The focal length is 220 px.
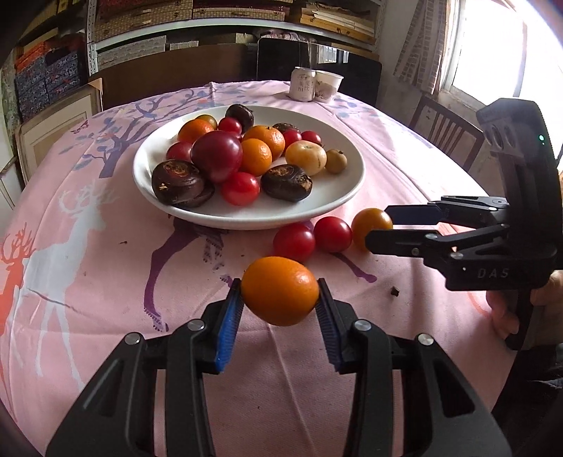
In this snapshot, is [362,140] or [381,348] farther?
[362,140]

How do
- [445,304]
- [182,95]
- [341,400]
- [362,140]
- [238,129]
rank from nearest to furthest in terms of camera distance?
[341,400] → [445,304] → [238,129] → [362,140] → [182,95]

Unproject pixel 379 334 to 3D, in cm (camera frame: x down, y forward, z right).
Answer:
(3.9, 6.9, 3.8)

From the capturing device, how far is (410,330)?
0.13m

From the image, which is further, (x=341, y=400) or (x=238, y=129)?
(x=238, y=129)

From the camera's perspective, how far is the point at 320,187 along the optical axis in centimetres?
21.7

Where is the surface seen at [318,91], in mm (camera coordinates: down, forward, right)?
(-366, 474, 104)

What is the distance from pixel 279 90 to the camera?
53.1 centimetres

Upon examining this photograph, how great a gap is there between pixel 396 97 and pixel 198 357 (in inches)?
70.35

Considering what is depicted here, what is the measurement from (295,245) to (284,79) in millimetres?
1229

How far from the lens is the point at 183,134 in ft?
0.68

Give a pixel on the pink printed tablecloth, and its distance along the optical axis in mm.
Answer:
[106, 281], 129 mm

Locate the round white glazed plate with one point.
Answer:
[337,197]

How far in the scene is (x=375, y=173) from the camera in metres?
0.27

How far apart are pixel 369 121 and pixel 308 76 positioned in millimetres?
185

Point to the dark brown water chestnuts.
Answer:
(177, 181)

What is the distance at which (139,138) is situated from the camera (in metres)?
0.28

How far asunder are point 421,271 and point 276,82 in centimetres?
68.5

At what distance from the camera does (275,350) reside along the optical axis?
0.12 meters

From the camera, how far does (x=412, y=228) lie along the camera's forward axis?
0.20 meters
